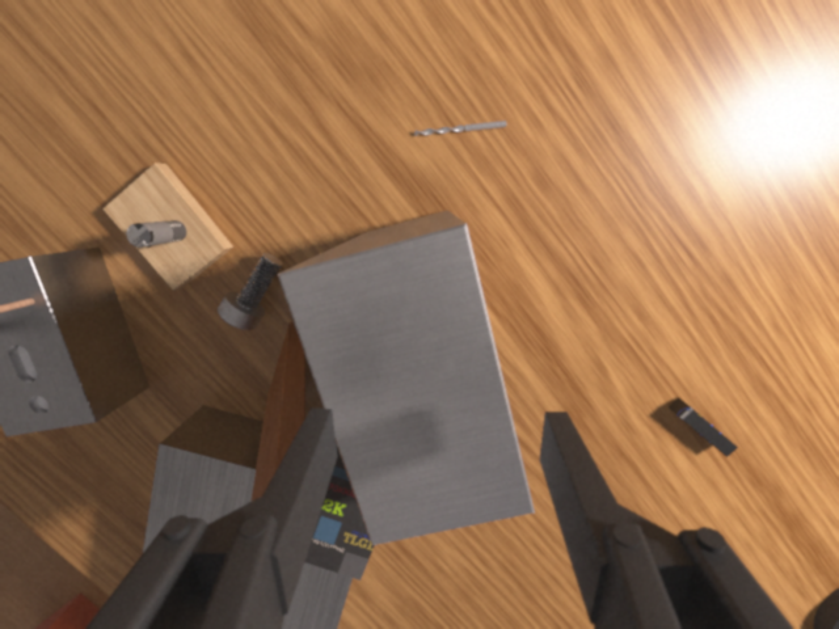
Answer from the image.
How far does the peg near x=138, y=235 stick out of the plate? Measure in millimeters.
about 42 mm
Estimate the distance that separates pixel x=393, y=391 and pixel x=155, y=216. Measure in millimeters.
about 262 mm
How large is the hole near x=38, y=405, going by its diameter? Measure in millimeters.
about 14 mm
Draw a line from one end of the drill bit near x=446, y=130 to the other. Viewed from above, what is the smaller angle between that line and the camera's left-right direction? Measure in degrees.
about 5°
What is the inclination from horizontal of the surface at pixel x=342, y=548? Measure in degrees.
about 0°
